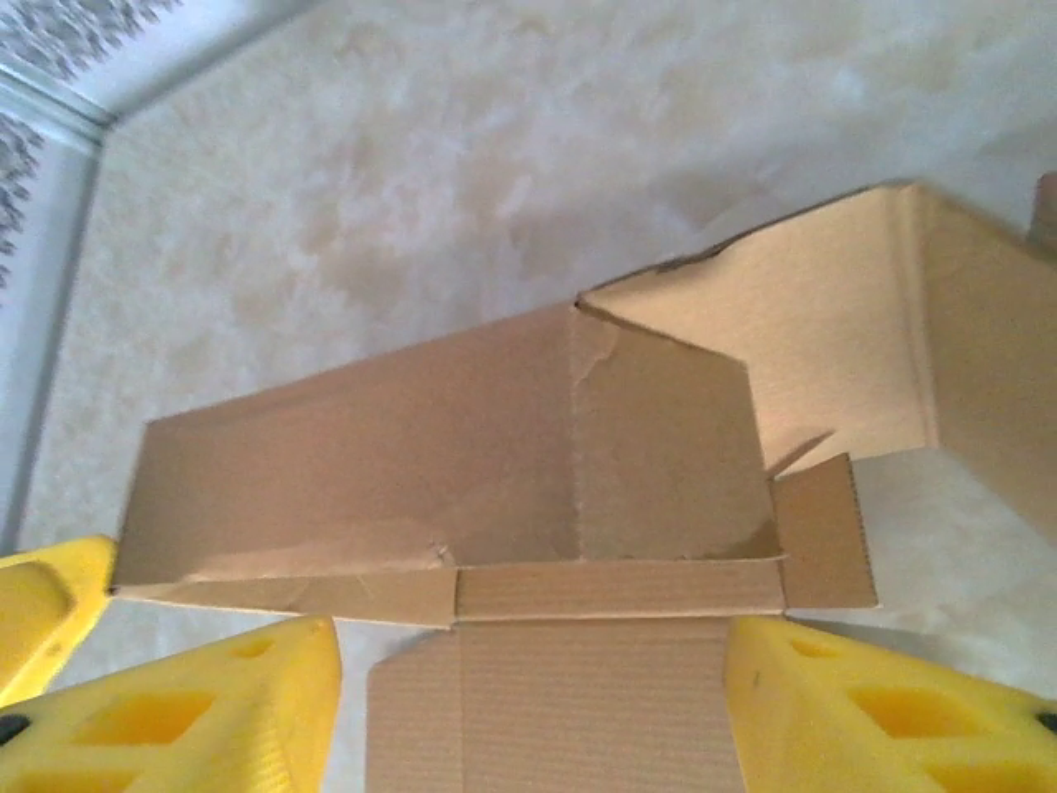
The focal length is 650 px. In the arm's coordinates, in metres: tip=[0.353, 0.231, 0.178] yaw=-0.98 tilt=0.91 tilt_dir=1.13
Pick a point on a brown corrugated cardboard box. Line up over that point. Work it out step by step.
Brown corrugated cardboard box: at (555, 479)
Spot straight below the gripper: (788, 618)
Offset right in the picture: about -0.003 m
Offset up in the picture: about 0.027 m
Picture right, in the arm's axes = (cos(yaw), sin(yaw)) = (cos(-0.98), sin(-0.98)) = (0.557, -0.830)
Picture up, in the arm's axes = (-sin(yaw), cos(yaw)) = (0.830, 0.557)
Move = offset right * picture right + offset up * picture up = -0.003 * (0.557, -0.830) + 0.027 * (0.830, 0.557) = (0.021, 0.018) m
Target = tip + move = (0.353, 0.231) + (0.021, 0.018) = (0.374, 0.249) m
Length of the move = sqrt(0.021^2 + 0.018^2) = 0.028 m
Lined up before moving (within 0.02 m)? 0.028 >= 0.02, so no
